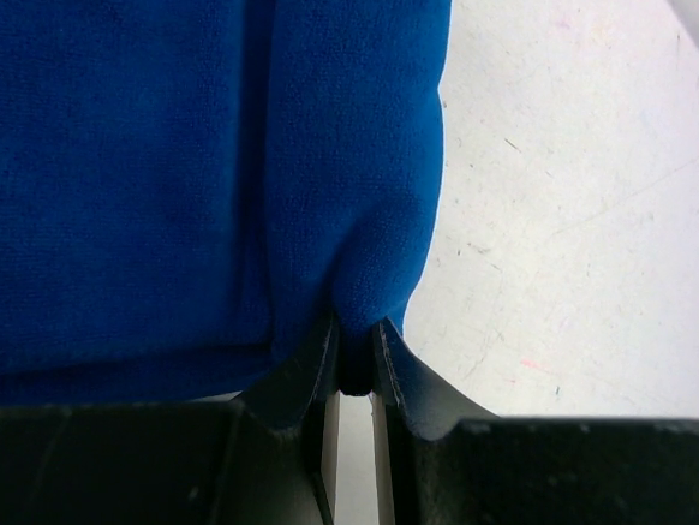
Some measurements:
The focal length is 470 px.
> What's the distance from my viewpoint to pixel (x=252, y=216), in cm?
around 14.5cm
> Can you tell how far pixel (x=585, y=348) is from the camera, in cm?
around 28.1cm
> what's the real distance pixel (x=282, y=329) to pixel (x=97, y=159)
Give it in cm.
around 6.9cm
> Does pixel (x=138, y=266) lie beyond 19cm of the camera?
nope
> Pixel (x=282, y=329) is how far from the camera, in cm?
around 14.1cm
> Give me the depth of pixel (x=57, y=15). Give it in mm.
around 123mm
